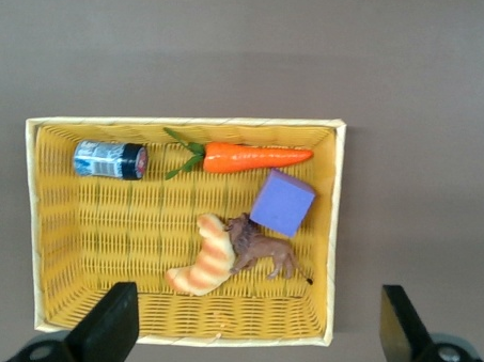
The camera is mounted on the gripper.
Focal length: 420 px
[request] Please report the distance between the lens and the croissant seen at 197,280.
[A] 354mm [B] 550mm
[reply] B
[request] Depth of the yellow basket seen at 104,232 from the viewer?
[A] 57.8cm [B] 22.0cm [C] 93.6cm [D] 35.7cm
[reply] A
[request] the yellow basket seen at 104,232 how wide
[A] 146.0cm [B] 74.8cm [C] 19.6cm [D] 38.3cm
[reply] D
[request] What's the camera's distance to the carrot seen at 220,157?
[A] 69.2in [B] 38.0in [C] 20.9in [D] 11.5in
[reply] C
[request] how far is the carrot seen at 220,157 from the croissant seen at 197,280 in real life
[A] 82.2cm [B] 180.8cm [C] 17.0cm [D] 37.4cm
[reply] C
